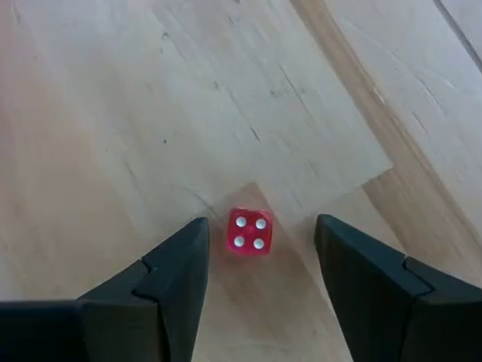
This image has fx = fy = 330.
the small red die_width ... 1.4 cm
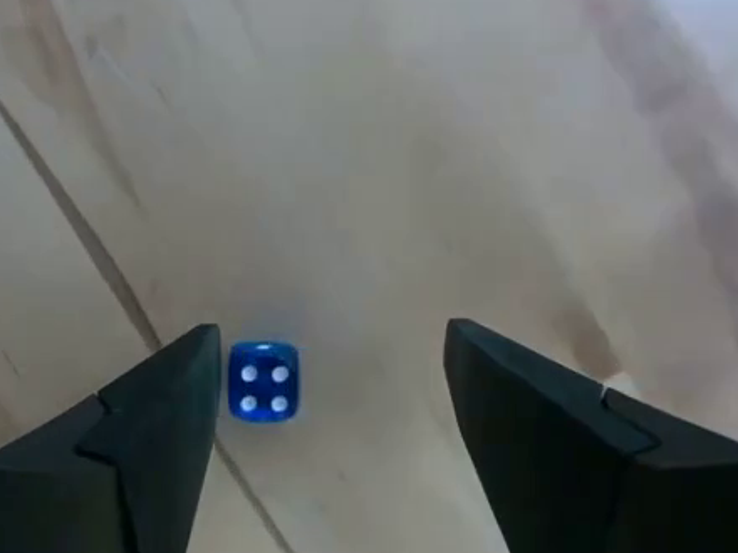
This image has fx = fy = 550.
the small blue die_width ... 1.3 cm
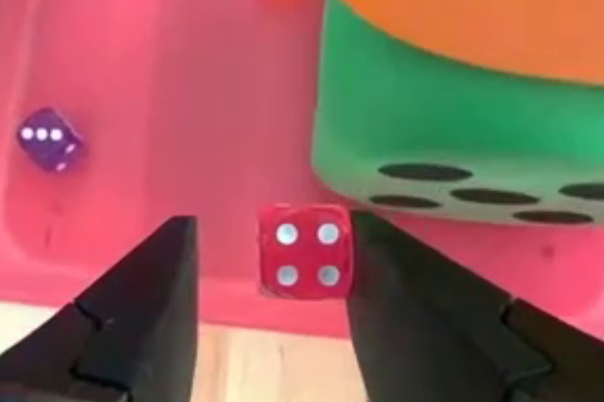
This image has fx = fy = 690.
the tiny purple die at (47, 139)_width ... 1.7 cm
